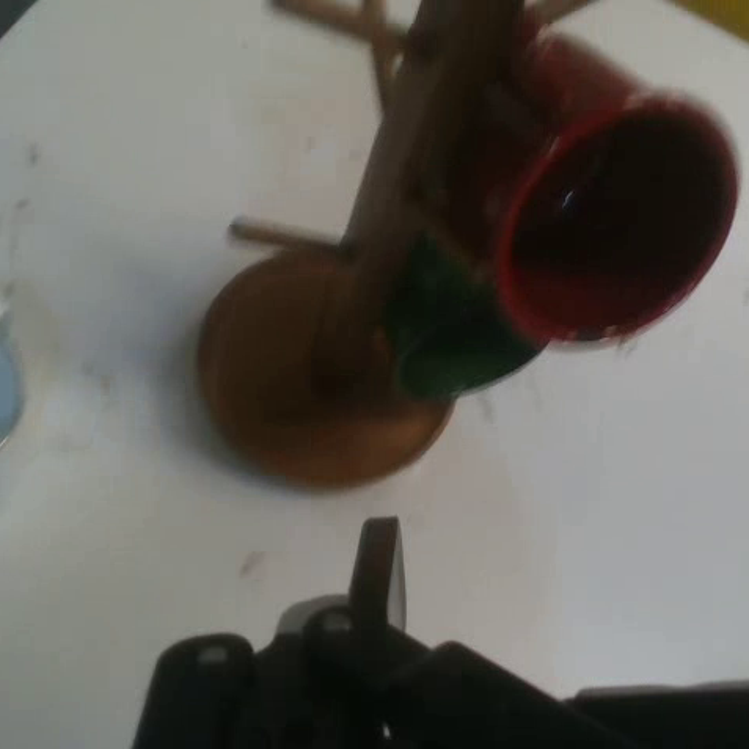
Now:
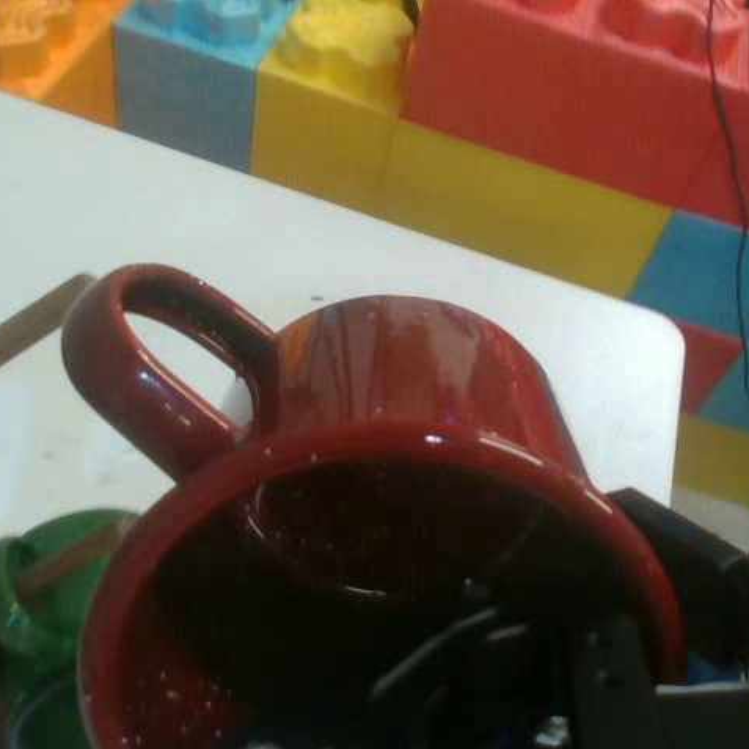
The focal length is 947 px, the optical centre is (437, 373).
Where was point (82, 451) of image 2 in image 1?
hidden
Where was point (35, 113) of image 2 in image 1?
out of view
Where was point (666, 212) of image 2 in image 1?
out of view
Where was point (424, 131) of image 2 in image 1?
out of view
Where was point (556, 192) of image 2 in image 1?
out of view
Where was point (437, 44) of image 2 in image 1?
out of view
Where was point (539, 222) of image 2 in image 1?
[740, 21]
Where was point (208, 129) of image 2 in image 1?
out of view
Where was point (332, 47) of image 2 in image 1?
out of view
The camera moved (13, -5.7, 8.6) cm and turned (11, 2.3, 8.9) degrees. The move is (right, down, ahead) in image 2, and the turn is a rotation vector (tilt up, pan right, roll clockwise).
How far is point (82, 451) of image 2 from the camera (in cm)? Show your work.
Same point in image 1: hidden, so can't triangulate
Depth by eye ~ 55.4 cm
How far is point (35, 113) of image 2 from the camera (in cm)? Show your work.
Same point in image 1: out of view, so can't triangulate
Depth by eye ~ 71.1 cm
